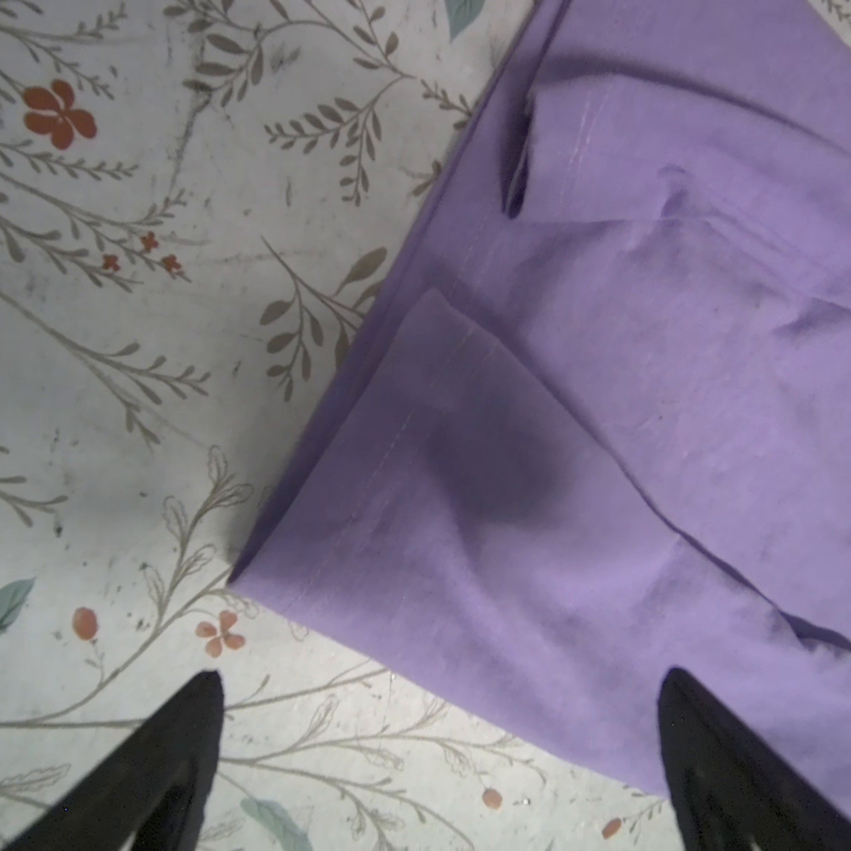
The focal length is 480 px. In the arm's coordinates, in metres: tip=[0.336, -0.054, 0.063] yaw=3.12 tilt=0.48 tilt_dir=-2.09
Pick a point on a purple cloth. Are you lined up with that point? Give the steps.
Purple cloth: at (714, 420)
Where the gripper would land: (397, 611)
Error right in the picture ≈ 0.108 m
Error up in the picture ≈ 0.049 m
Picture right, in the arm's axes = (cos(yaw), sin(yaw)) = (cos(3.12), sin(3.12)) = (-1.000, 0.022)
Picture up, in the arm's axes = (-sin(yaw), cos(yaw)) = (-0.022, -1.000)
Move = error right * picture right + error up * picture up = 0.108 * (-1.000, 0.022) + 0.049 * (-0.022, -1.000) = (-0.109, -0.047) m
New position = tip + move = (0.336, -0.054) + (-0.109, -0.047) = (0.227, -0.101) m
Length of the move = sqrt((-0.109)^2 + (-0.047)^2) = 0.119 m
Lined up (within 0.02 m)? 0.119 >= 0.02, so no
